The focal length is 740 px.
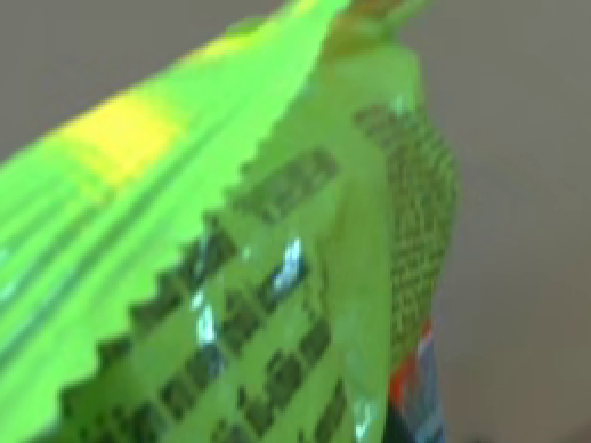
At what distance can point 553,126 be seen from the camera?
356 millimetres

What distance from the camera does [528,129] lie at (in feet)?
1.150

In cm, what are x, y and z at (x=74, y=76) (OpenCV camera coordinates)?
(-7.5, -4.9, 25.3)

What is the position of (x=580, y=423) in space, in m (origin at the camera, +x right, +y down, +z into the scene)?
(0.184, 0.130, 0.474)

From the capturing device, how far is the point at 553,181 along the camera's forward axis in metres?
0.372

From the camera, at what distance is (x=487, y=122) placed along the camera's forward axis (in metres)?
0.337

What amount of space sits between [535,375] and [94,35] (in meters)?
0.316

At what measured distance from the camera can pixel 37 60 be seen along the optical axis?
0.807 ft

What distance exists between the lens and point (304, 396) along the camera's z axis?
0.232 ft

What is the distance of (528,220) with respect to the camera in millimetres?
376

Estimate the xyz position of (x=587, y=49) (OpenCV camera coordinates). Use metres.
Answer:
(0.141, -0.083, 0.345)

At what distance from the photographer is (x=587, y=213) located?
0.394m

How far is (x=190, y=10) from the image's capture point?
25.8 centimetres
